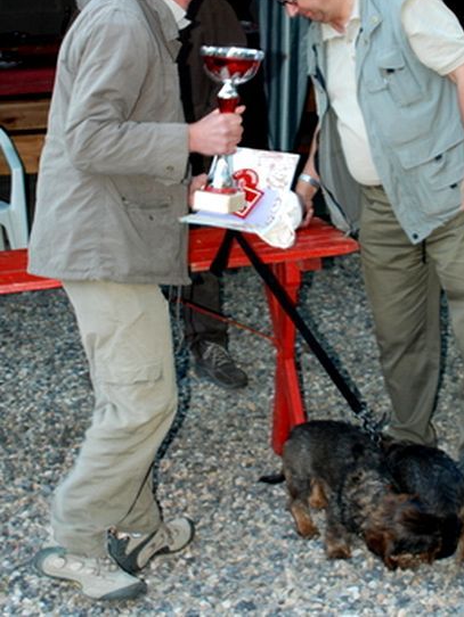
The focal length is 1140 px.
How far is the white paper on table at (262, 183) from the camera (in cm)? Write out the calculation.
Edge pixels: (181, 220), (297, 154)
Actual size ≈ 41.0 cm
Size in pixels = √((297 - 181)² + (220 - 154)²) = 133 px
Depth = focal length × actual size / size in pixels = 1140 × 41.0 / 133 = 351.4 cm
